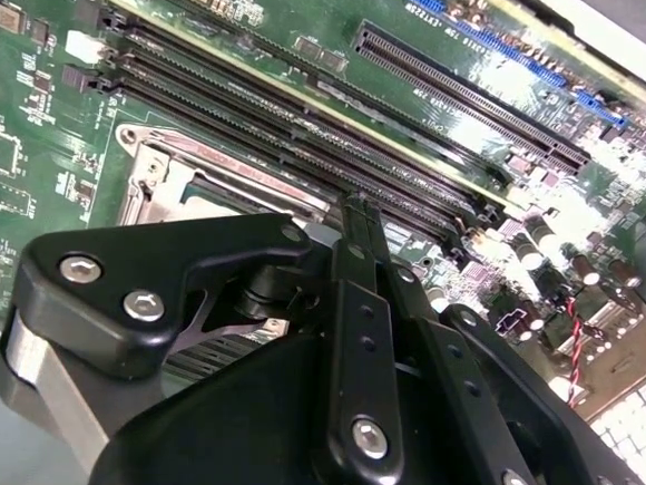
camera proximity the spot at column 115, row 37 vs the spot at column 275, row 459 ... the spot at column 275, row 459
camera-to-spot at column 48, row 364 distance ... 0.07m
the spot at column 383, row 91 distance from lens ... 0.15m
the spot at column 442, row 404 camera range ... 0.08m
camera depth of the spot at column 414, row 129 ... 0.15m
